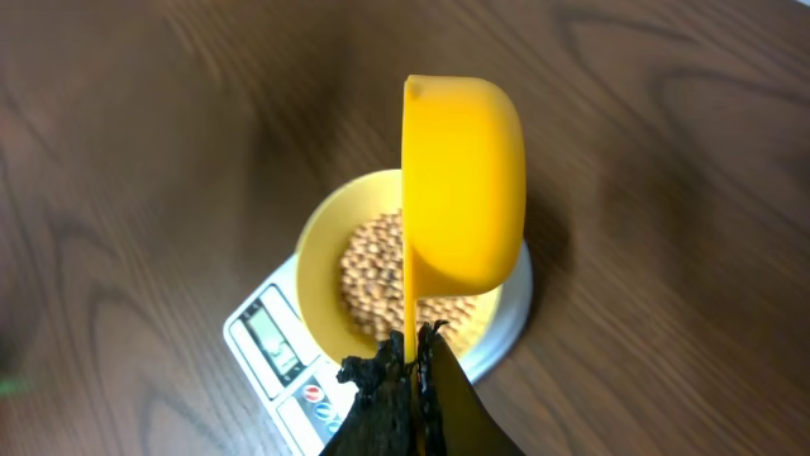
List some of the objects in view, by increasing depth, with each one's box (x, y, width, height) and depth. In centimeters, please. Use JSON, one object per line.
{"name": "yellow bowl", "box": [296, 170, 205, 194], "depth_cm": 25.6}
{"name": "white digital kitchen scale", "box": [223, 242, 310, 214], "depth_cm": 29.0}

